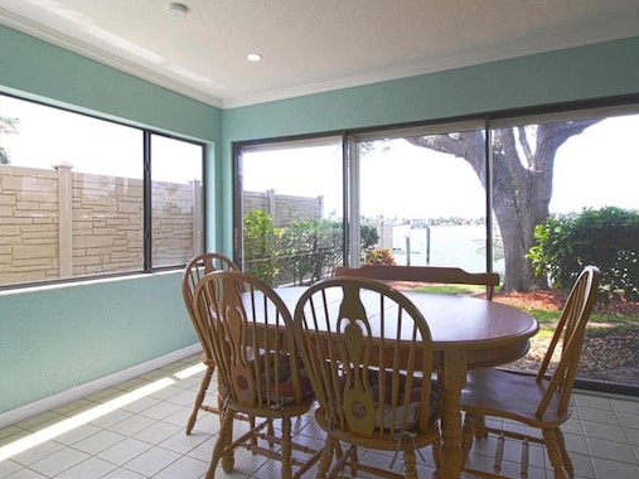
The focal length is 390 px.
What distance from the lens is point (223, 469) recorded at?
1.95 meters

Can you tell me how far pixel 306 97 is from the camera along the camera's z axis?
372cm

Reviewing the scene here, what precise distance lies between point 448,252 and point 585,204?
1030 mm

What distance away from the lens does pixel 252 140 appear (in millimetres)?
4051

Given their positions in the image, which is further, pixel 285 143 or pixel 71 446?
pixel 285 143

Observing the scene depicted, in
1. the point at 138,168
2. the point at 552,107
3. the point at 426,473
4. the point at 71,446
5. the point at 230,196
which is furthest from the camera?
the point at 230,196

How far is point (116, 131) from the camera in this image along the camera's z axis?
3.36 meters

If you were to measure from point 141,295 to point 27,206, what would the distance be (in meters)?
1.05

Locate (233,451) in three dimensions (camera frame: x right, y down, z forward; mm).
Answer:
(-424, 1063, 1991)

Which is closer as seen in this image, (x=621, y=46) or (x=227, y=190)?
(x=621, y=46)

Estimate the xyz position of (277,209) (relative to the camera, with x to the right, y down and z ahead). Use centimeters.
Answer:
(-41, -30, 402)

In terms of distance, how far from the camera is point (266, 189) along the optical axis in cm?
407

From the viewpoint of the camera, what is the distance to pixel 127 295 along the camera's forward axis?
3.28 meters

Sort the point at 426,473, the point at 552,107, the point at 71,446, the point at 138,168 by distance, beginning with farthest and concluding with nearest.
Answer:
the point at 138,168 > the point at 552,107 > the point at 71,446 > the point at 426,473

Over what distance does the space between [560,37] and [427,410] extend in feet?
8.81

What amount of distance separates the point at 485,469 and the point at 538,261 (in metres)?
1.60

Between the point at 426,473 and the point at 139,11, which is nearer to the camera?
the point at 426,473

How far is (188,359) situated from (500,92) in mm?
3475

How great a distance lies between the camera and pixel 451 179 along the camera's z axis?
3160mm

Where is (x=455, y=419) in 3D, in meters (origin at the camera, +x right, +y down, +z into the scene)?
(0.51, 0.67, 1.44)

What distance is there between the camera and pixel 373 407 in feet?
4.58

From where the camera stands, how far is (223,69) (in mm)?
3331

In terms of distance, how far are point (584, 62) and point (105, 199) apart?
12.1 feet
